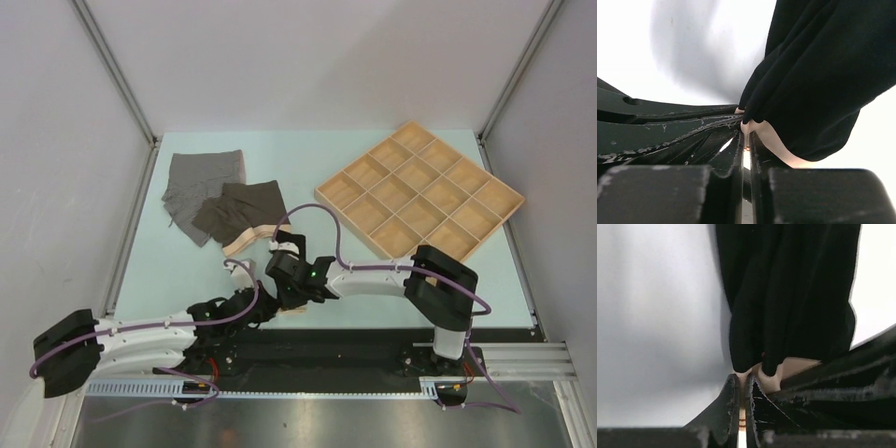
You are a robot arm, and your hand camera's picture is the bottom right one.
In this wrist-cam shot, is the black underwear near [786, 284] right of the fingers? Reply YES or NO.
YES

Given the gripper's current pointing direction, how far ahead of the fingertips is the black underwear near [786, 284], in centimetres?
3.4 centimetres in the pointing direction.

